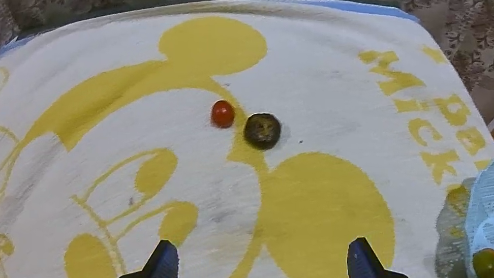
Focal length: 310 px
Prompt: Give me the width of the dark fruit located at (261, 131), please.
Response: 38 millimetres

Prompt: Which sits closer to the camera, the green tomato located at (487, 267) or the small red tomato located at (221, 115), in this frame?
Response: The green tomato

